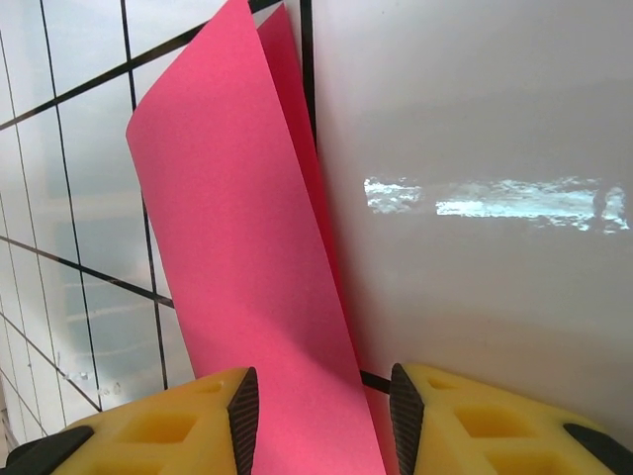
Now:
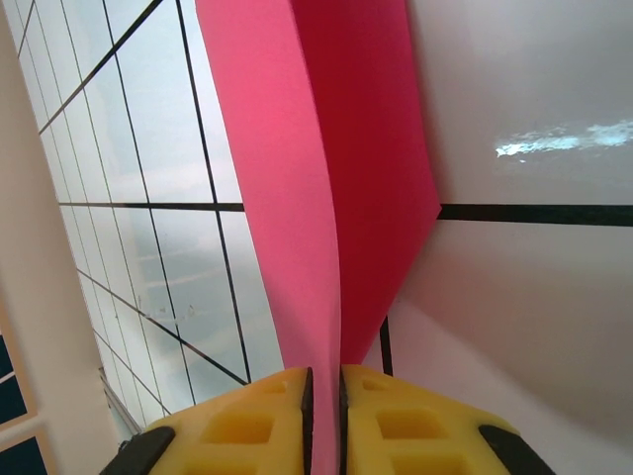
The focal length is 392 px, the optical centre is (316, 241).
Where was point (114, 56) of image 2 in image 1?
[55, 108]
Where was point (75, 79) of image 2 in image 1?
[8, 112]
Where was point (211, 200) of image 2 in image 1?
[149, 288]
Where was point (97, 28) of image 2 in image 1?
[38, 73]
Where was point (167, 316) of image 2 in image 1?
[89, 383]
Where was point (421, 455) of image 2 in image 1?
on the gripper
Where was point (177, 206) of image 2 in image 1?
[111, 280]
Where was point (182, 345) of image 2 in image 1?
hidden
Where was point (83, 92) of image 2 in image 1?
[15, 128]
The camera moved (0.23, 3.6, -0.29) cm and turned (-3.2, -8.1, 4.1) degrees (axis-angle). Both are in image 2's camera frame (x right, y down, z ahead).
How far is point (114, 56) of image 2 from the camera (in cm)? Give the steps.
Match in image 1: (55, 108)
Lens distortion: small
With the camera's turn undone = (55, 108) rotated by (3.2, 8.1, -4.1) degrees = (116, 111)
Shift in y = 111 - 56 = 55 px
Pixels from centre = 111 - 241 = -130 px
Depth = (focal length · move down - pixels from centre · move ahead) / shift = (392 · 3.6 - (-130) · (-0.29)) / 55 = (1411.2 - 37.7) / 55 = 1373.5 / 55 = 25.0 cm
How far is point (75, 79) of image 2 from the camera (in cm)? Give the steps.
Match in image 1: (8, 112)
Lens distortion: small
With the camera's turn undone = (8, 112) rotated by (3.2, 8.1, -4.1) degrees = (77, 120)
Shift in y = 120 - 79 = 41 px
Pixels from centre = 120 - 241 = -121 px
Depth = (focal length · move down - pixels from centre · move ahead) / shift = (392 · 3.6 - (-121) · (-0.29)) / 41 = (1411.2 - 35.09) / 41 = 1376.11 / 41 = 33.6 cm
